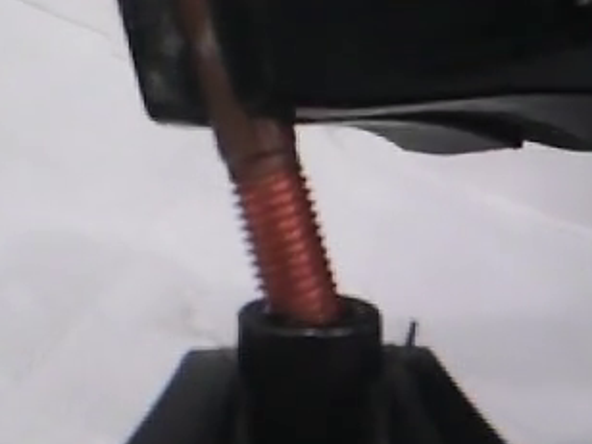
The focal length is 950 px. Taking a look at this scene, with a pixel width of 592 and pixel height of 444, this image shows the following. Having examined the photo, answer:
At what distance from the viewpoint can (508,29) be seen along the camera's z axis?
0.385 feet

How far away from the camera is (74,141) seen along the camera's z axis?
22.23 inches

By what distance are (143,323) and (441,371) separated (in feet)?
1.212

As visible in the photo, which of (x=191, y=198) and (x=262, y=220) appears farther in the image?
(x=191, y=198)

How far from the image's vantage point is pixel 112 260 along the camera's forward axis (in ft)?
1.620

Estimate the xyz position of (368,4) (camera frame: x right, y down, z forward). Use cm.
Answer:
(0.9, -2.6, 11.4)

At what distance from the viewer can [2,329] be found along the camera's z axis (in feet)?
1.422

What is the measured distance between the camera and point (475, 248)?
0.597 meters

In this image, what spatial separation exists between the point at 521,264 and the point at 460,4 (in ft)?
1.648

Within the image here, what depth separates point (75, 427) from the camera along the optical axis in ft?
1.324

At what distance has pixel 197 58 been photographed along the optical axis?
113 millimetres

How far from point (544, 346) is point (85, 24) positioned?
14.38 inches

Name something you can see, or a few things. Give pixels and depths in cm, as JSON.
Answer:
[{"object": "bolt", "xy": [258, 210], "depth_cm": 11.1}]

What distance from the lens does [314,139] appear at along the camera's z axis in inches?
25.31

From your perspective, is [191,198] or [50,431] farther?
[191,198]

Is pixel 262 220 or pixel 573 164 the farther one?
pixel 573 164

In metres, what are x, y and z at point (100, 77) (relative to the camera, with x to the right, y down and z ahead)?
(-0.131, -0.097, 0.631)

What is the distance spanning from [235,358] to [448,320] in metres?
0.429
